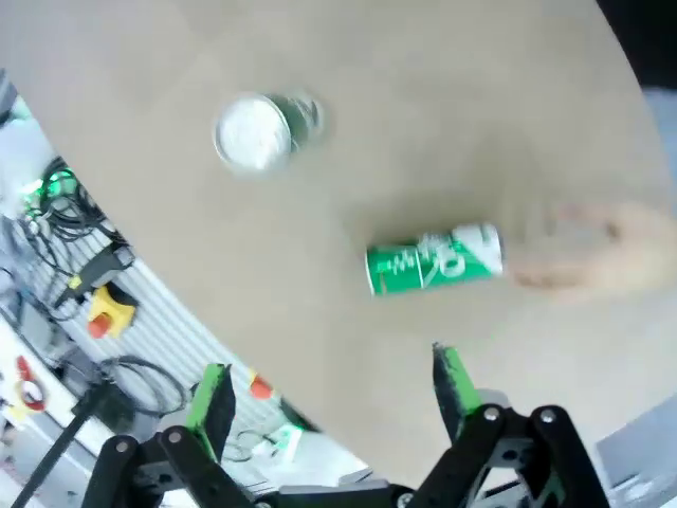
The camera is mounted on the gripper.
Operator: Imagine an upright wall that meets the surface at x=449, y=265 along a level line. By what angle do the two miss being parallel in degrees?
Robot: 76°
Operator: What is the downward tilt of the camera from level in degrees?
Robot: 64°
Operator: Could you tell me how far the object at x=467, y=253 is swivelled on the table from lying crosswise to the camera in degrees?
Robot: 14°
